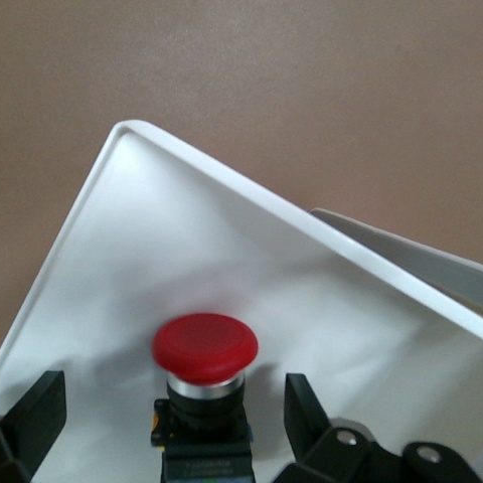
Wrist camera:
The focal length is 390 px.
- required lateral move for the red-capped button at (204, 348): right
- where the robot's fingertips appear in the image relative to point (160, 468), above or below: above
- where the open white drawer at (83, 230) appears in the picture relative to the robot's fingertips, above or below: above
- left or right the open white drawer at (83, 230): left
